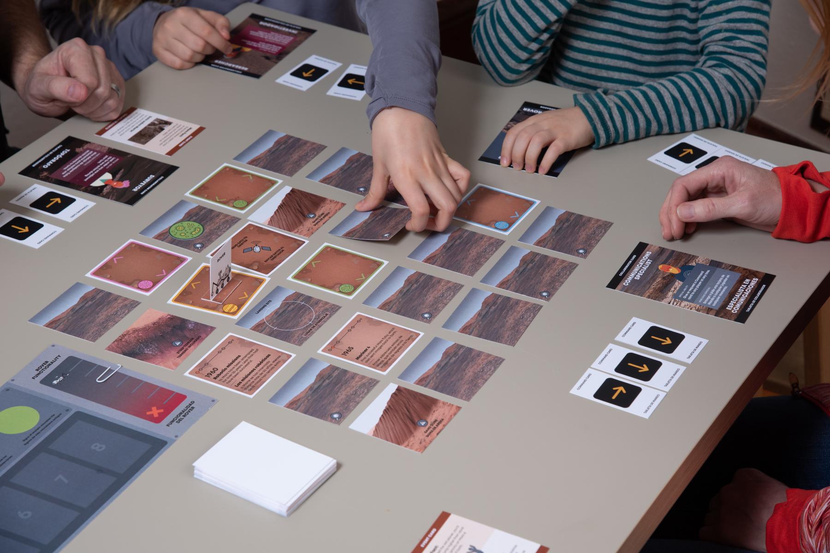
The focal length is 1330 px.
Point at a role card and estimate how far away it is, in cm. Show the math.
Position in the image: (691, 282)
Edge pixels: (620, 268), (763, 295)
Apparent span = sqrt((763 - 620)^2 + (295 - 268)^2) = 146 px
Actual span: about 12.3 cm
Depth = focal length * actual span / apparent span = 1330 * 12.3 / 146 = 112.0 cm
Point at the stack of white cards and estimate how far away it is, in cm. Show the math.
Position in the image: (265, 467)
Edge pixels: (200, 458), (331, 474)
Apparent span = sqrt((331 - 200)^2 + (474 - 458)^2) = 132 px
Actual span: about 9.8 cm
Depth = focal length * actual span / apparent span = 1330 * 9.8 / 132 = 98.7 cm
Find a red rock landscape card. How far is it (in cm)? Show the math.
Position in the image: (405, 418)
Edge pixels: (348, 425), (457, 413)
Apparent span = sqrt((457 - 348)^2 + (425 - 413)^2) = 110 px
Actual span: about 8.4 cm
Depth = focal length * actual span / apparent span = 1330 * 8.4 / 110 = 101.6 cm
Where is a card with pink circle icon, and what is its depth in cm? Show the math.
Position in the image: (139, 267)
Edge pixels: (86, 273), (189, 260)
Apparent span = sqrt((189 - 86)^2 + (273 - 260)^2) = 104 px
Actual span: about 9.0 cm
Depth = focal length * actual span / apparent span = 1330 * 9.0 / 104 = 115.1 cm
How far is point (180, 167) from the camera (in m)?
1.273
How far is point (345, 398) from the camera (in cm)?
104.1
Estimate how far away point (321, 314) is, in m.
1.112
